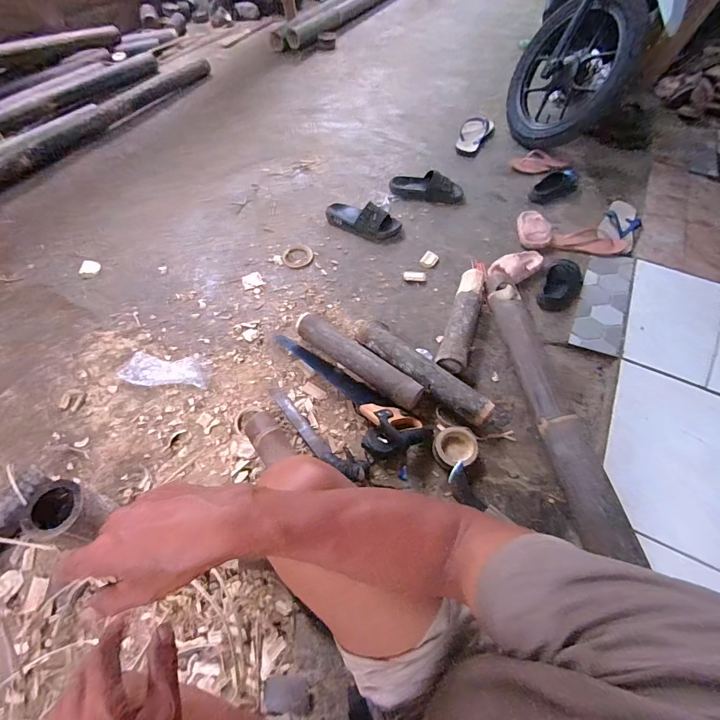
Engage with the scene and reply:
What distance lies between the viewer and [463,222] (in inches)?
46.93

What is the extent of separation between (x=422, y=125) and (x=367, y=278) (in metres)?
0.816

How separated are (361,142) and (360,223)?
15.41 inches

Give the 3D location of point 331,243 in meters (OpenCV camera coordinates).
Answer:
(-0.089, -0.368, 1.164)

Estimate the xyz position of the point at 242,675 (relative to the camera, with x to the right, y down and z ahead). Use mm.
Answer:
(-195, 523, 612)

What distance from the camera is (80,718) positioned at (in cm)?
27.8

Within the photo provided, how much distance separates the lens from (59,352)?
0.904m

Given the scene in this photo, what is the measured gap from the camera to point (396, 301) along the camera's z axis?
100.6 cm

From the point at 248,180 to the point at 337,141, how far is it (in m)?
0.352

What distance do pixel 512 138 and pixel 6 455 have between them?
6.184 ft

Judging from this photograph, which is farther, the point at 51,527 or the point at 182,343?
the point at 182,343

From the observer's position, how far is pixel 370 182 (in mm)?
1318

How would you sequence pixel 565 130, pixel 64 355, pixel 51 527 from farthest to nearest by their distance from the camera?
pixel 565 130 > pixel 64 355 > pixel 51 527

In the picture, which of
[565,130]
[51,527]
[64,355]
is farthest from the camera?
[565,130]

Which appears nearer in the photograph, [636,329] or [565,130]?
[636,329]

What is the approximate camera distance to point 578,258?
42.64 inches

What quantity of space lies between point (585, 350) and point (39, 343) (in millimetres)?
1351

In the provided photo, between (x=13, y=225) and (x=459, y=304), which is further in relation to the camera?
(x=13, y=225)

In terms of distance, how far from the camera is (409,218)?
1218 mm

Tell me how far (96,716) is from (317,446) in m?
0.561

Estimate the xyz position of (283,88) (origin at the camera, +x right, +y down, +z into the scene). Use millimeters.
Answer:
(-311, -1101, 1498)

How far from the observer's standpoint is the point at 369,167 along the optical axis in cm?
131.6

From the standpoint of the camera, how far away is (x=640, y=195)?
1257 millimetres
